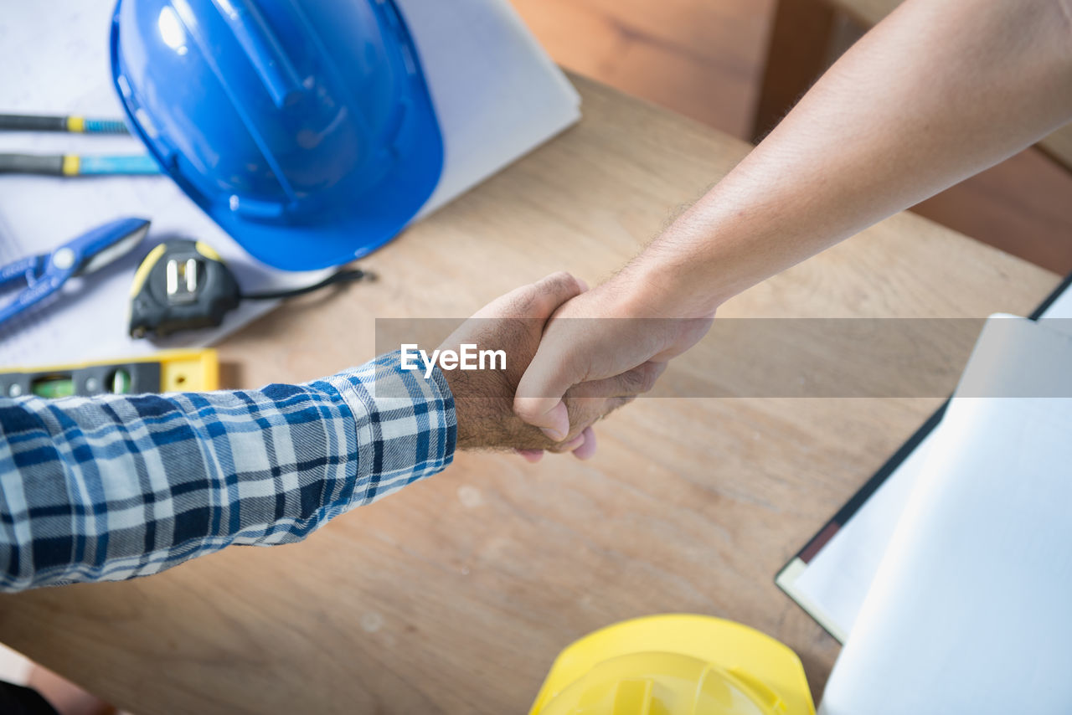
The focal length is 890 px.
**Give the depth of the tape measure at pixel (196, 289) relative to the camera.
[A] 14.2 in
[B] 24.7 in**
[B]

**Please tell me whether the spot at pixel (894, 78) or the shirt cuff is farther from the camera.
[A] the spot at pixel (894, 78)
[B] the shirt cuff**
[B]

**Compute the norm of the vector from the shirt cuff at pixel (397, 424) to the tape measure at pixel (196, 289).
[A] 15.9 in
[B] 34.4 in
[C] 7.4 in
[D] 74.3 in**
[C]

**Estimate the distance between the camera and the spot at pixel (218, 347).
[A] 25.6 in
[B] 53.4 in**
[A]

